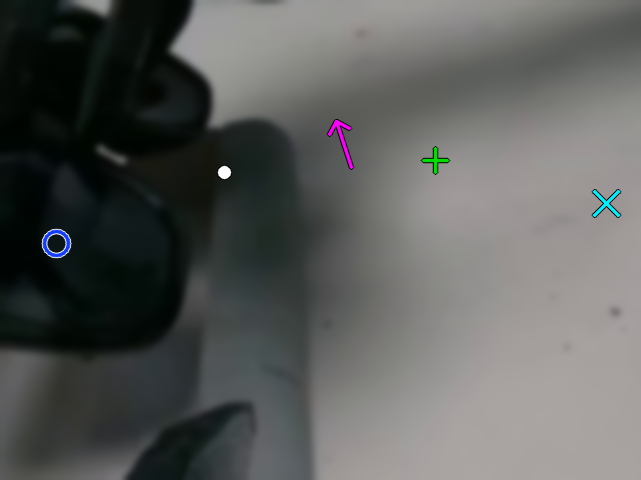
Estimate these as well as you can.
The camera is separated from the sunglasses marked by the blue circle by 17.9 centimetres.
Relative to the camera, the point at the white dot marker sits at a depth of 25.4 centimetres.
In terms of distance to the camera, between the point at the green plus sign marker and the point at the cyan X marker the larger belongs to the point at the green plus sign marker.
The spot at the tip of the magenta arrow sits 32.2 centimetres from the camera.
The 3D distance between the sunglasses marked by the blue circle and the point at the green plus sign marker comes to 14.5 centimetres.
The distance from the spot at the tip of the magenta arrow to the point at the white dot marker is 8.0 centimetres.
